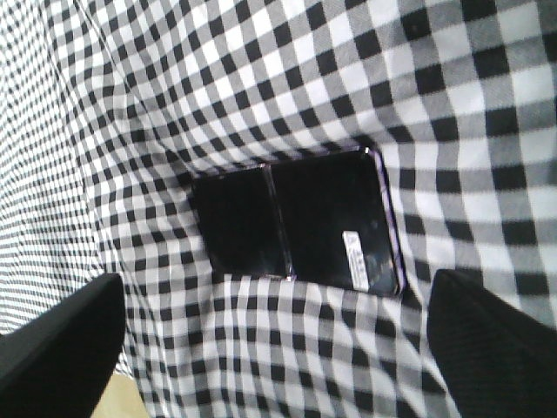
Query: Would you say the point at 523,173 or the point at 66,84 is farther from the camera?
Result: point at 66,84
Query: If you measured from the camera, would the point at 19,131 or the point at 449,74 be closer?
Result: point at 449,74
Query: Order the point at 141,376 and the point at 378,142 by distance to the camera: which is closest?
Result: point at 378,142
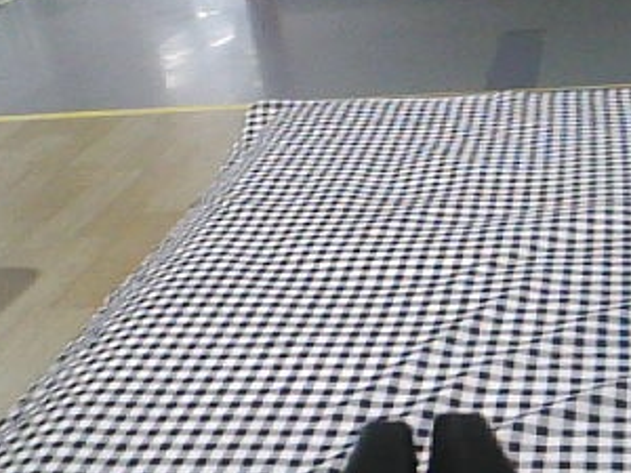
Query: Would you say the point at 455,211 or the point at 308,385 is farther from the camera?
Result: point at 455,211
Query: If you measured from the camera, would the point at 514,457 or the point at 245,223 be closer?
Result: point at 514,457
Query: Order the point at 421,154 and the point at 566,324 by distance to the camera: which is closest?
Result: point at 566,324
